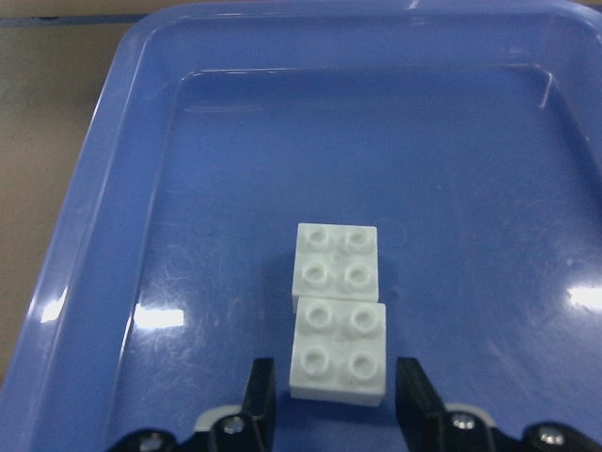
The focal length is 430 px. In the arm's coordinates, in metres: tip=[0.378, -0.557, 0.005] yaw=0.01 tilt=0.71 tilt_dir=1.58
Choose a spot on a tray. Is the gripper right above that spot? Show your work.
Tray: pixel (439, 124)
Spot straight below the gripper: (336, 386)
Gap right in the picture ≈ 0.062 m
Gap up in the picture ≈ 0.132 m
Picture right, in the arm's axes = (cos(yaw), sin(yaw)) = (cos(0.01), sin(0.01)) = (1.000, 0.010)
Picture up, in the arm's axes = (-sin(yaw), cos(yaw)) = (-0.010, 1.000)
Move = gap right × picture right + gap up × picture up = 0.062 × (1.000, 0.010) + 0.132 × (-0.010, 1.000) = (0.061, 0.133) m
Goal = tip + move = (0.378, -0.557) + (0.061, 0.133) = (0.439, -0.424) m
Distance to move = √(0.061² + 0.133²) = 0.146 m
Lined up (within 0.02 m)? 0.146 ≥ 0.02, so no
